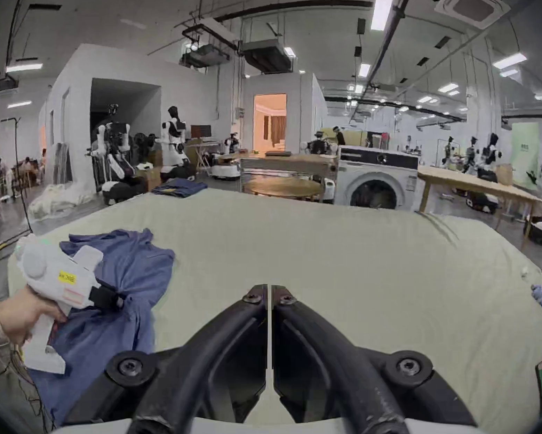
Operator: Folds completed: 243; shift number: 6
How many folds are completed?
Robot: 243 folds have been completed.
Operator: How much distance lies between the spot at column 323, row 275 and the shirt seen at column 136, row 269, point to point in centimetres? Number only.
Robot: 43.2
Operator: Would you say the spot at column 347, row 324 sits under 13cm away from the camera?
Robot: No
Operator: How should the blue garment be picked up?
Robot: Pinch an edge and lift gently.
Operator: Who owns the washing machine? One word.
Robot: Unknown
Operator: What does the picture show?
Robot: A black gripper faces a pale cloth-covered table with blue fabric on the left, where a hand holds a white device, in a large workshop with robots and a washing machine behind.
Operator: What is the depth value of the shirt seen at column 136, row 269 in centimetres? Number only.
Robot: 38.0
